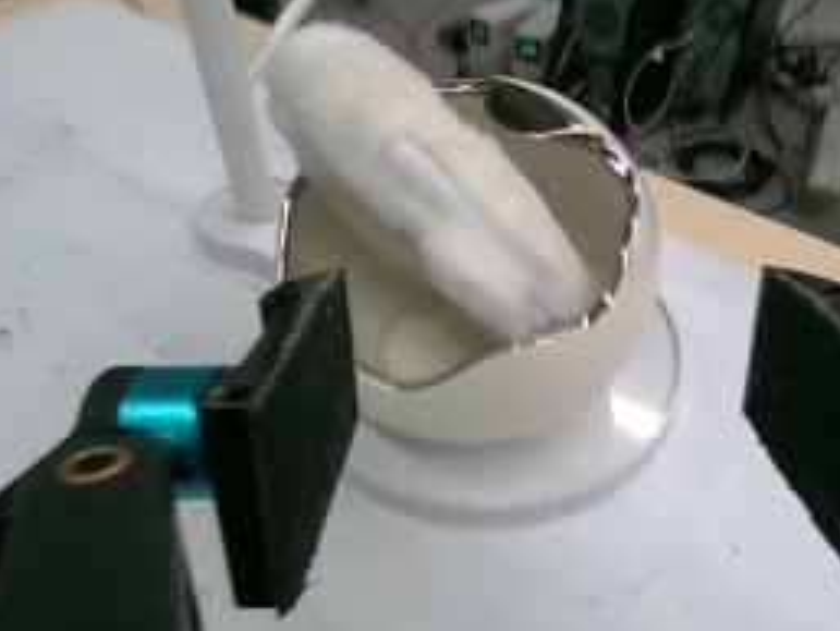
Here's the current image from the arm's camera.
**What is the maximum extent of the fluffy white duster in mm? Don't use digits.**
one hundred seven millimetres

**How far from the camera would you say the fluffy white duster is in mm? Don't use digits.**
one hundred seventy-nine millimetres

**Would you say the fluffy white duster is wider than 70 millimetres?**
no

